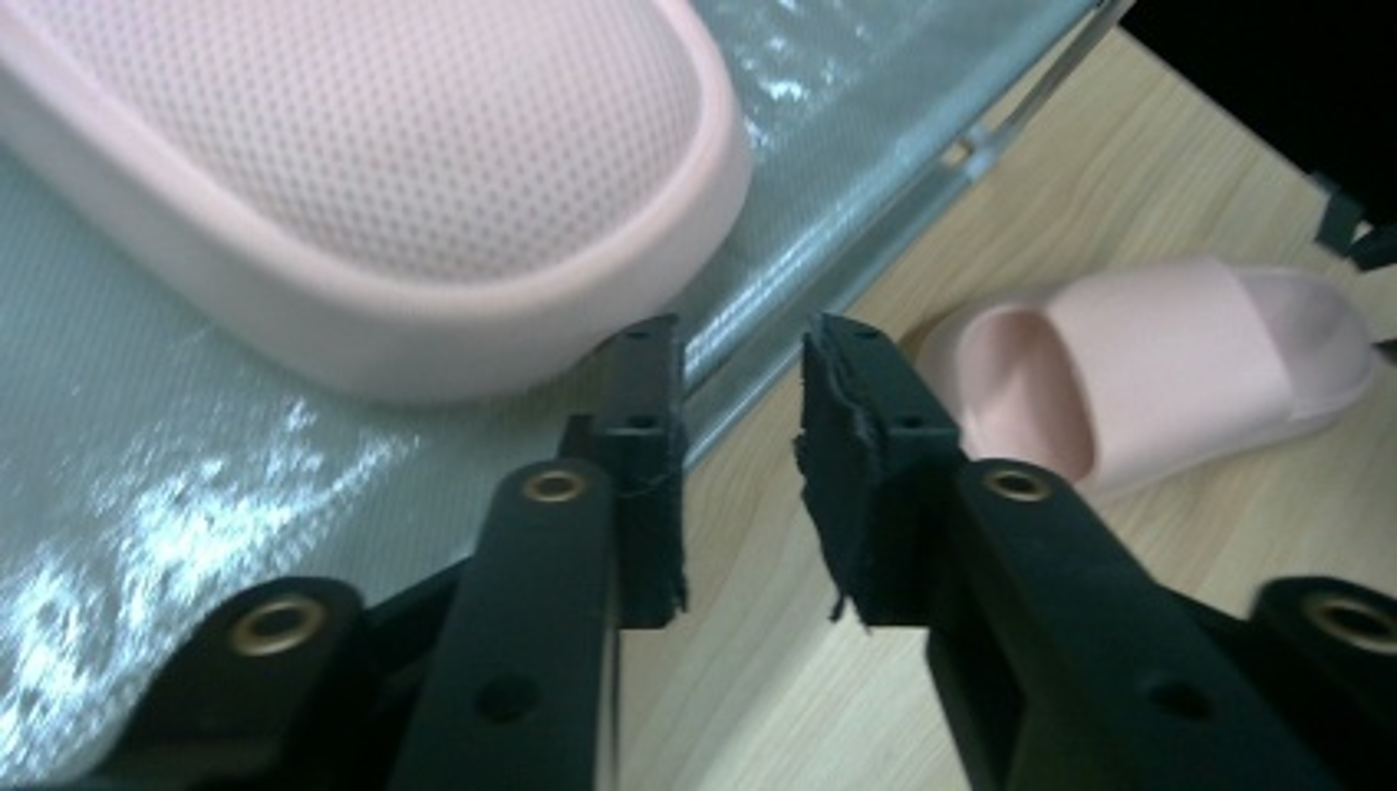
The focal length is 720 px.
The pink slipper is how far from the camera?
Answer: 0.284 m, roughly.
